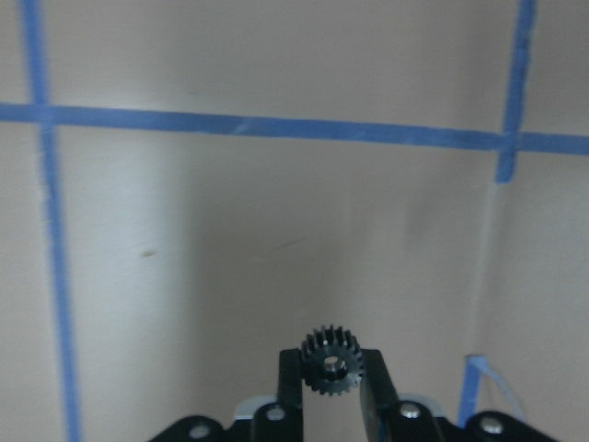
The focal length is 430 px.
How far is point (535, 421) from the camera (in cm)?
28.3
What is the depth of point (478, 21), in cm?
22.7
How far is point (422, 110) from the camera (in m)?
0.238
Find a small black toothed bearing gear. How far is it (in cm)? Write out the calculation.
Pixel: (329, 352)
Opposite edges: (329, 327), (335, 392)
Size in pixels = sqrt((335 - 329)^2 + (392 - 327)^2) = 65 px
Real size ≈ 2.3 cm
Distance = focal length * real size / size in pixels = 430 * 2.3 / 65 = 15.2 cm
